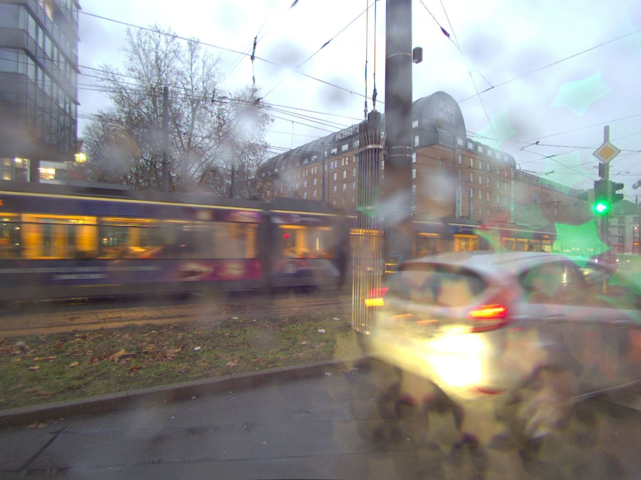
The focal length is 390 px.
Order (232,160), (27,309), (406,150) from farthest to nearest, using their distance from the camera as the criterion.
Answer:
(232,160)
(27,309)
(406,150)

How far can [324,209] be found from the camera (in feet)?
51.8

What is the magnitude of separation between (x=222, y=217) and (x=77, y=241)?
4365mm

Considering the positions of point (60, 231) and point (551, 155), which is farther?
point (551, 155)

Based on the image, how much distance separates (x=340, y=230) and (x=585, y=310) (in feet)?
11.6

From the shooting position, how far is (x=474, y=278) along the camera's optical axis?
122 inches

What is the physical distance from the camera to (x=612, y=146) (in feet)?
34.1

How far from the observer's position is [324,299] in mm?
11917

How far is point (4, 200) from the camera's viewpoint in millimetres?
9739

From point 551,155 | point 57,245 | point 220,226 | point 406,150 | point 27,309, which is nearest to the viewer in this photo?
point 406,150

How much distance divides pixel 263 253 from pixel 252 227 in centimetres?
98

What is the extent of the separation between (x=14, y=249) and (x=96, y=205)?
227 cm

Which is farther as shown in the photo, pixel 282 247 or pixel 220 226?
pixel 220 226

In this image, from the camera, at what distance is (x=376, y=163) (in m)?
6.22

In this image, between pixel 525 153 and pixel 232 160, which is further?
pixel 232 160

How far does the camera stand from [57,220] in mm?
10384

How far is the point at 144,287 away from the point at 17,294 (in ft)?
10.3

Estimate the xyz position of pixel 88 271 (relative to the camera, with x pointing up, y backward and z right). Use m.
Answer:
(-0.87, -10.80, -6.56)

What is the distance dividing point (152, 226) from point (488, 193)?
262ft

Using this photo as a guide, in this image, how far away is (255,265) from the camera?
45.3 ft

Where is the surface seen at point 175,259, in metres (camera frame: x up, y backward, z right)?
(-0.58, -12.17, -4.57)

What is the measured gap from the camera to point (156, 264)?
38.8 ft

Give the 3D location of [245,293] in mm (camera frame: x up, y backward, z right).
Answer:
(-1765, -13562, -2616)
